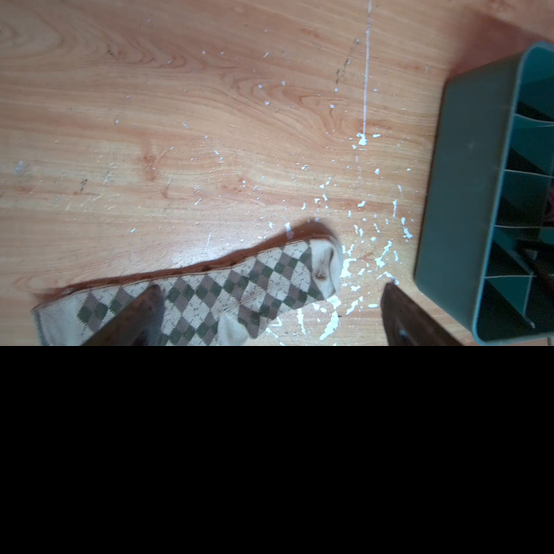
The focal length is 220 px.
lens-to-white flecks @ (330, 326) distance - 29.5 centimetres
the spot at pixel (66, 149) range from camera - 19.3 centimetres
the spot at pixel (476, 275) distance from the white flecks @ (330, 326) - 17.4 centimetres
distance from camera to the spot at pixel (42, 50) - 18.1 centimetres
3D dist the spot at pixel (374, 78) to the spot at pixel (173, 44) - 23.0 centimetres
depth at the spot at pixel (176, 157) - 22.0 centimetres
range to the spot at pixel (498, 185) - 22.8 centimetres
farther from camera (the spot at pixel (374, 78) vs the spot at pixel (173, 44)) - the spot at pixel (374, 78)
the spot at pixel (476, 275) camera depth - 23.8 centimetres
